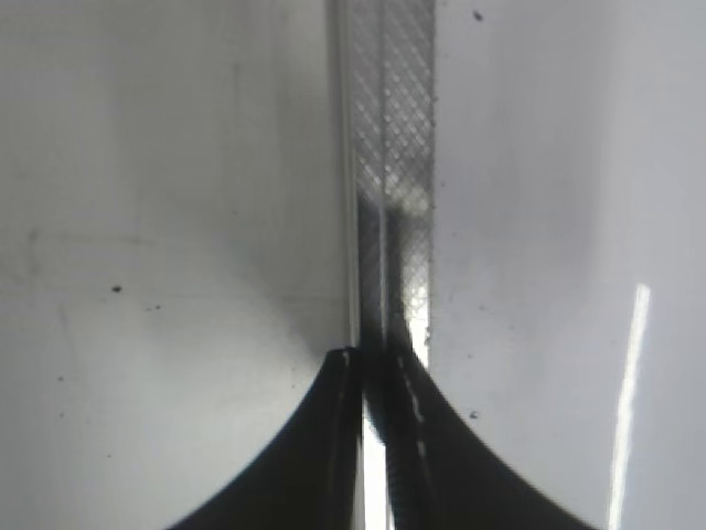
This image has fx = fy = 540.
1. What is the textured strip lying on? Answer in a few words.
A pale, speckled surface.
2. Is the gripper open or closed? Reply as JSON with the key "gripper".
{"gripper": "closed"}
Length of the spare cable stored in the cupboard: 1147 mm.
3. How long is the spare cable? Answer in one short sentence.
The spare cable is 1147 mm long.
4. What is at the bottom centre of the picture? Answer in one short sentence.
It is the dark tips of the gripper's fingers.
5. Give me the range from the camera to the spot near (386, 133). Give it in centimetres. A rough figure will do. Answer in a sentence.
The camera is 11 centimeters from the spot near (386, 133).
